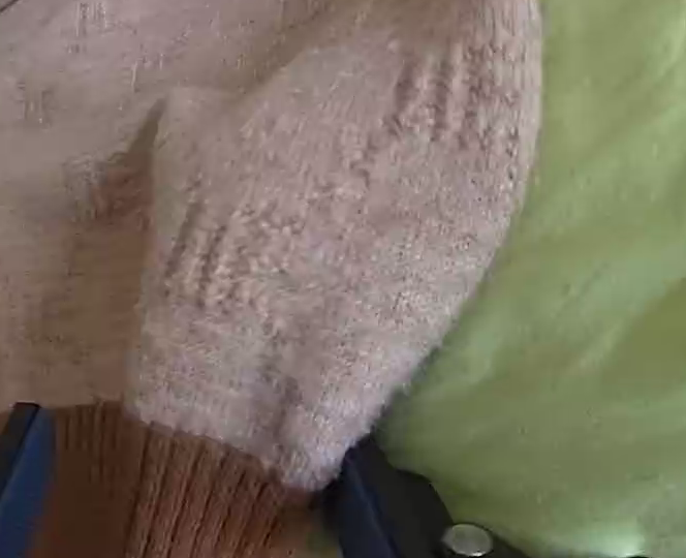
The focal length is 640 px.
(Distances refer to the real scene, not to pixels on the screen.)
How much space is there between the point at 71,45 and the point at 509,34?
201mm

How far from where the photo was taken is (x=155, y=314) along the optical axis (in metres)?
0.100

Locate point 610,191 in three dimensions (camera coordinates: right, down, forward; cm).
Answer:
(4.0, -1.2, 8.8)

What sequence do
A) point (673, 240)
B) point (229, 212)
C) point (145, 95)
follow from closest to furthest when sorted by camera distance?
point (673, 240) → point (229, 212) → point (145, 95)

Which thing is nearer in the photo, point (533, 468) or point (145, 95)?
point (533, 468)

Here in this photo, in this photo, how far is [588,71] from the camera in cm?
9.8

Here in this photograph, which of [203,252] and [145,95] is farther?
[145,95]

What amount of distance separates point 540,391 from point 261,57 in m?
0.131

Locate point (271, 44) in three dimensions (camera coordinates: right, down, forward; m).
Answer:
(-0.019, -0.069, 0.178)

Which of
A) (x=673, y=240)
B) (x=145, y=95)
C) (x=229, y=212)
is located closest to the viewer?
(x=673, y=240)

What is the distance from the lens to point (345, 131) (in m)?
0.103

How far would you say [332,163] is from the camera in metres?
0.101

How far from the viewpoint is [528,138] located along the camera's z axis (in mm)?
94

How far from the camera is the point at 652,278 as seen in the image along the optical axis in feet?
0.269

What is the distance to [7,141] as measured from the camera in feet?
0.763

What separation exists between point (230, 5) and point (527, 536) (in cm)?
18.5

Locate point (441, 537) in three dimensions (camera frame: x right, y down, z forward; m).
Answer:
(0.014, 0.034, 0.079)

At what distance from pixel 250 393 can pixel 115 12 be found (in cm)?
19.7

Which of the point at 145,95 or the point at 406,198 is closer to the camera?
the point at 406,198

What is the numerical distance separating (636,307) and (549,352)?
1.4 cm

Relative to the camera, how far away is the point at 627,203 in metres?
0.086

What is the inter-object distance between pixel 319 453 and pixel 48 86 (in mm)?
210

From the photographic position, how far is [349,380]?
3.58 inches
